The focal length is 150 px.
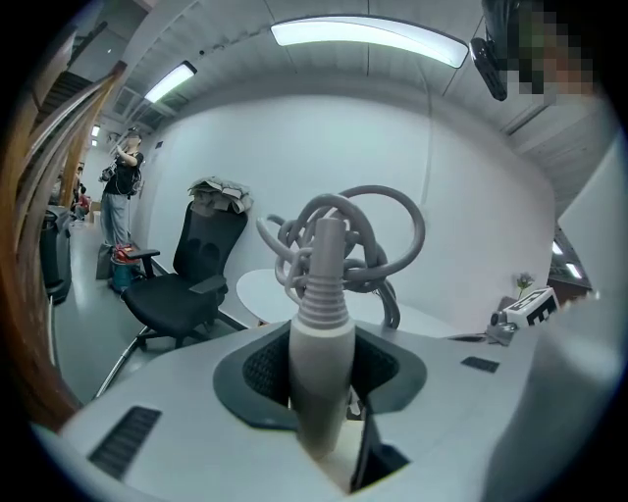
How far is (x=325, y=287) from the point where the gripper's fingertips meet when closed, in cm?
5.1

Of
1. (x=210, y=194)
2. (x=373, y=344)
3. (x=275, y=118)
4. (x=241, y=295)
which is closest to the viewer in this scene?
(x=373, y=344)

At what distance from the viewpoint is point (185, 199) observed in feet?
3.918

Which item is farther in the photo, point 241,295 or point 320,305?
point 241,295

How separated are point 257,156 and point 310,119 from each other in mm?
503

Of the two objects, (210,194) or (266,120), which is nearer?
(210,194)

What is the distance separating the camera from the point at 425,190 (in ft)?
2.591

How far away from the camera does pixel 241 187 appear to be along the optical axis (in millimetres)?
811

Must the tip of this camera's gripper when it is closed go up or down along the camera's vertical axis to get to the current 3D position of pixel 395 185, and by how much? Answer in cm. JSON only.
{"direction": "up", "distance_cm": 46.0}

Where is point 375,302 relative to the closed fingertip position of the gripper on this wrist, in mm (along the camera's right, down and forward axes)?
(318, 230, 619)

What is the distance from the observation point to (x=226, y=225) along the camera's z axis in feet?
2.840

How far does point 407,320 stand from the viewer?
0.603 metres

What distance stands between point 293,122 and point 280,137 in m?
0.173

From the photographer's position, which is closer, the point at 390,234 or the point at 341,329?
the point at 341,329

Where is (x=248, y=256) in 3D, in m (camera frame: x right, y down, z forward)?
(-0.486, 0.052, 1.047)

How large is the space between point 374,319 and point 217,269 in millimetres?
941

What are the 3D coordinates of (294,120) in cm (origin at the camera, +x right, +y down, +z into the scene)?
(-15.1, -101.9, 93.8)

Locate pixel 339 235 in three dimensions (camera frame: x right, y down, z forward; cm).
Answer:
(1.2, -0.7, 7.2)

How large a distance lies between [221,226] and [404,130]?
1439 mm

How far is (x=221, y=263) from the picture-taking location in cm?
85.9

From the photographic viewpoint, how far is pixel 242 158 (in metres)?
1.036

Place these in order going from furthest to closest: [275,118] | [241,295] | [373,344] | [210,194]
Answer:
[275,118] → [210,194] → [241,295] → [373,344]

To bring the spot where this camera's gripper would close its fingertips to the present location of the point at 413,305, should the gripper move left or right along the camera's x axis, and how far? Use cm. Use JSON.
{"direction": "right", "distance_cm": 63.8}

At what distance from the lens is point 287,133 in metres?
0.953

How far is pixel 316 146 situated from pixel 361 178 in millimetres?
398

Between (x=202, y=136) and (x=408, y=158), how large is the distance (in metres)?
1.983

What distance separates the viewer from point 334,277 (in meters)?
0.072
